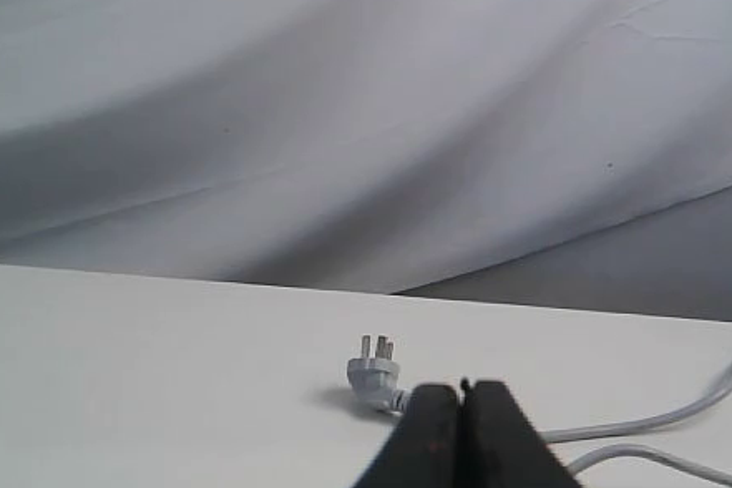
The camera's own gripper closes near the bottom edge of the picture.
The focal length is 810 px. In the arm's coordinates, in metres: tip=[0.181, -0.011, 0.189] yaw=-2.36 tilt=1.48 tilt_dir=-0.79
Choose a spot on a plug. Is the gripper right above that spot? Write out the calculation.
Plug: at (372, 379)
Going straight down, the gripper lands: below the picture
Offset right in the picture ≈ -0.035 m
Offset up in the picture ≈ 0.350 m
Picture right, in the arm's axes = (cos(yaw), sin(yaw)) = (cos(-2.36), sin(-2.36)) = (-0.710, -0.704)
Picture up, in the arm's axes = (-sin(yaw), cos(yaw)) = (0.704, -0.710)
Move = offset right × picture right + offset up × picture up = -0.035 × (-0.710, -0.704) + 0.350 × (0.704, -0.710) = (0.271, -0.224) m
Goal = tip + move = (0.181, -0.011) + (0.271, -0.224) = (0.452, -0.235) m
Distance to move = √(0.271² + (-0.224)²) = 0.352 m
Lined up (within 0.02 m)? 0.352 ≥ 0.02, so no
